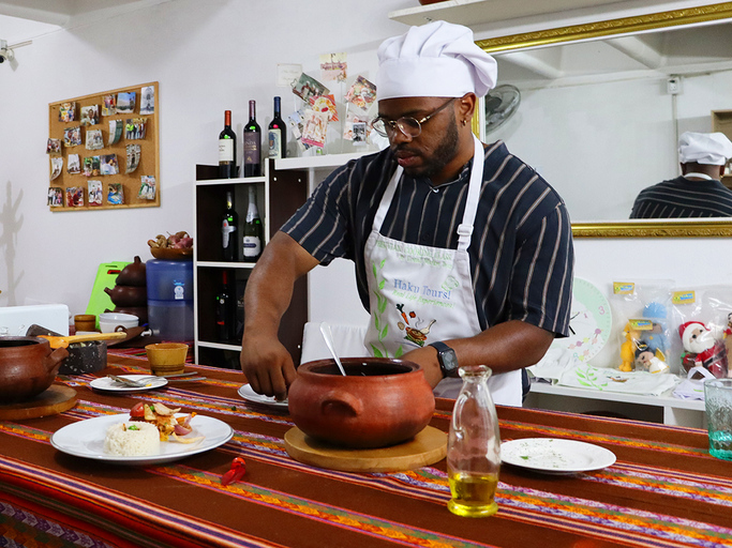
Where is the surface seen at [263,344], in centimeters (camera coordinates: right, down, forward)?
(-20, 14, 146)

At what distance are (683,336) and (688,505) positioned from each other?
2.05 meters

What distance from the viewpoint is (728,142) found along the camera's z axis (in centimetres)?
279

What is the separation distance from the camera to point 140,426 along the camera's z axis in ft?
3.65

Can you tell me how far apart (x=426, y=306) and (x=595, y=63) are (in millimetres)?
1794

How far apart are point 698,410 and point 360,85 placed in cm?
214

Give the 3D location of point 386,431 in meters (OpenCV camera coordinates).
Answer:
(0.03, 0.22, 1.05)

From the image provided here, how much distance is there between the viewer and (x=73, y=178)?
17.3ft

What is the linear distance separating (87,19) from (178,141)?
135 centimetres

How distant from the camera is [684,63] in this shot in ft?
9.39

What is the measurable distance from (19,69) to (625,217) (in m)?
4.77

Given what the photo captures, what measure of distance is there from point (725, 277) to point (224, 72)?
9.43 ft

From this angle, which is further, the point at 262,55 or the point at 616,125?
the point at 262,55

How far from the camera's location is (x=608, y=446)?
1.18 m

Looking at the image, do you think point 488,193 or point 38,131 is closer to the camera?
point 488,193

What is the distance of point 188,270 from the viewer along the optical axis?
4094mm

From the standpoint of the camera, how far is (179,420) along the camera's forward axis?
1.21 metres

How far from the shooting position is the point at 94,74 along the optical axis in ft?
16.7

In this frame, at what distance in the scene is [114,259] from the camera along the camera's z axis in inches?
197

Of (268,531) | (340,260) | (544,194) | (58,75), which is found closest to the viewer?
(268,531)

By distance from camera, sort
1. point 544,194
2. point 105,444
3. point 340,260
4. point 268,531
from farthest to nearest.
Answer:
point 340,260 > point 544,194 > point 105,444 > point 268,531

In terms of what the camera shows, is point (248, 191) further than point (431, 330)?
Yes

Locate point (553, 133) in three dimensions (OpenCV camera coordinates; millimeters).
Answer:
(811, -609, 3181)
